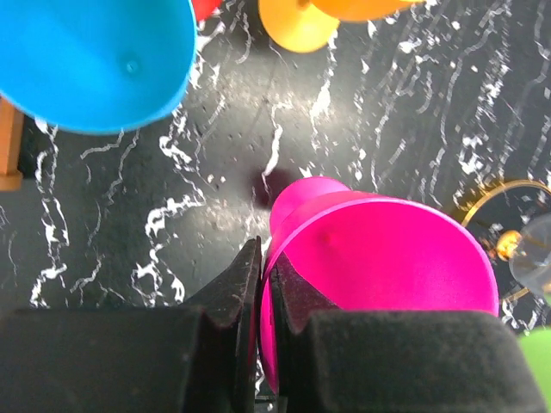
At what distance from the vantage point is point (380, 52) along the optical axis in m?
0.318

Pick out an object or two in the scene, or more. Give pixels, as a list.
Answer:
- blue plastic glass (95, 59)

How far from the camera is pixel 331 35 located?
304 millimetres

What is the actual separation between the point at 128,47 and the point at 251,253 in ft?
0.561

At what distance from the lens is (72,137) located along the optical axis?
0.925 ft

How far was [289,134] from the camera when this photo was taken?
321mm

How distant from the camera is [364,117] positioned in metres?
0.332

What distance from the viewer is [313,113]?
0.320 meters

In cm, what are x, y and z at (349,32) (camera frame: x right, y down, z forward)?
(7.4, -16.2, 30.7)

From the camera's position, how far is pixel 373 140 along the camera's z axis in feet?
1.119

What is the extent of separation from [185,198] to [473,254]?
250 millimetres

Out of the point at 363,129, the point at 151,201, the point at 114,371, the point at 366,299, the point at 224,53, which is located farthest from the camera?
the point at 363,129

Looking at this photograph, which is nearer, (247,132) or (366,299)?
(366,299)

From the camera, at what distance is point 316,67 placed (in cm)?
30.9

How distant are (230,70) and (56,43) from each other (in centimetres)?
14.9

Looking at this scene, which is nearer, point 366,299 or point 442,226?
point 442,226

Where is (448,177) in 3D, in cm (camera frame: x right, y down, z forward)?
(20.0, -3.5, 37.3)

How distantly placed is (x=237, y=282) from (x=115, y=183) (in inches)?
9.58
